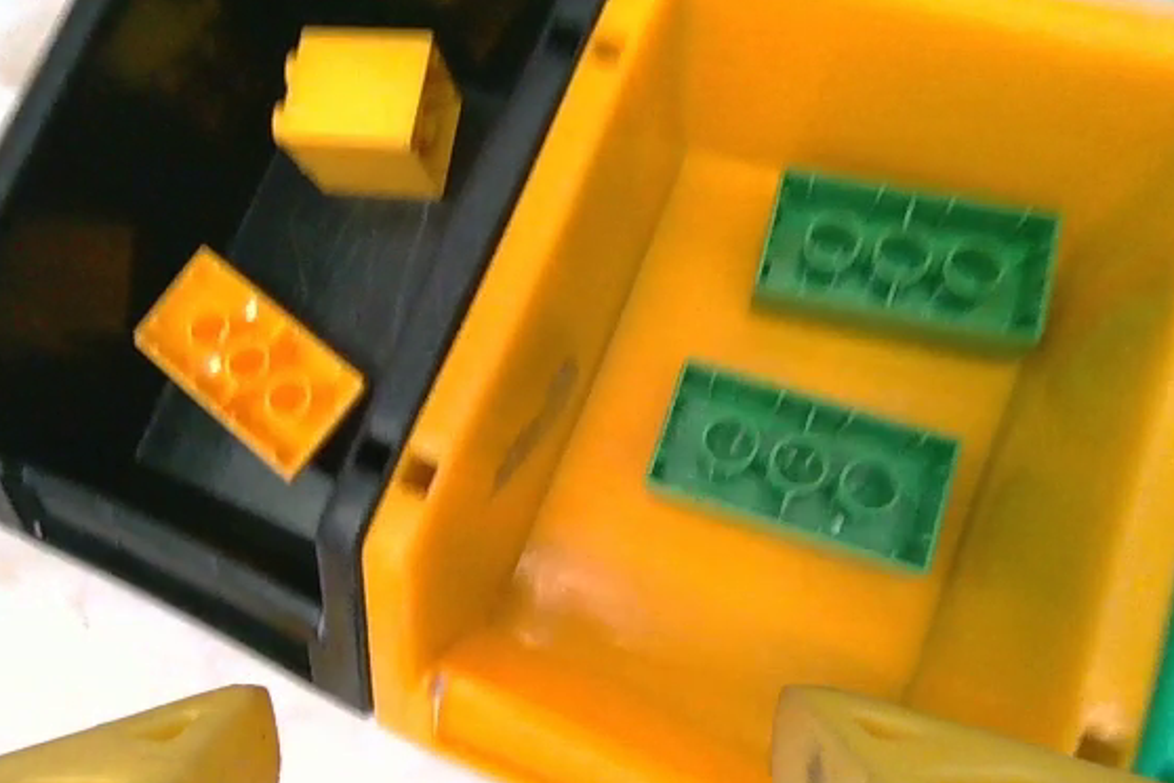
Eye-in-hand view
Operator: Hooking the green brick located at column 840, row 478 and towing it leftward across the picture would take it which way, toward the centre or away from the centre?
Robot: toward the centre
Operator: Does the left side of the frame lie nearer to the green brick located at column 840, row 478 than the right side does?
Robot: no
